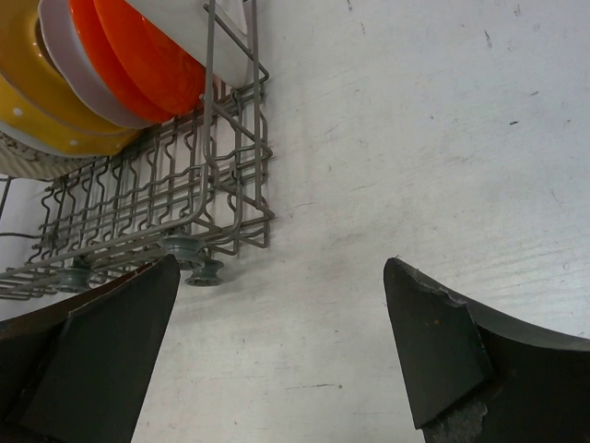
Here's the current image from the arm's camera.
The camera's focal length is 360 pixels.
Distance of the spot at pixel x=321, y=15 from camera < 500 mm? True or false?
True.
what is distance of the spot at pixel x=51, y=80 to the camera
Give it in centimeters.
It's roughly 32.0 cm from the lens.
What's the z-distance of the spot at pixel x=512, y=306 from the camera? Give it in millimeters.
The camera is 200 mm from the spot at pixel x=512, y=306.
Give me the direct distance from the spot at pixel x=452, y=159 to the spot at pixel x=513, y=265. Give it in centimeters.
Somewhere around 7.8 cm.
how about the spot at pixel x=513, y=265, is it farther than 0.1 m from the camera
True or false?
True.
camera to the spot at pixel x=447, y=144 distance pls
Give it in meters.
I'd estimate 0.244 m.
